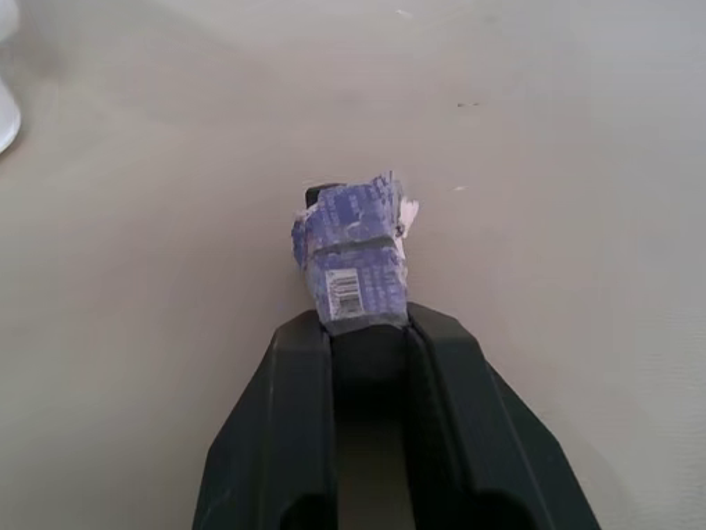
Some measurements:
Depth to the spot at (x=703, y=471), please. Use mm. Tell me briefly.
About 90 millimetres from the camera.
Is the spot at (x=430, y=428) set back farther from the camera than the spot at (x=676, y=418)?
no
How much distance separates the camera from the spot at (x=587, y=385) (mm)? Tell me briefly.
Around 98 millimetres.
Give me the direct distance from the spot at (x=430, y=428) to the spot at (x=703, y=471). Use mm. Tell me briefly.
~53 millimetres
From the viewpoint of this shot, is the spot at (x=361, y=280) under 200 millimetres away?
yes
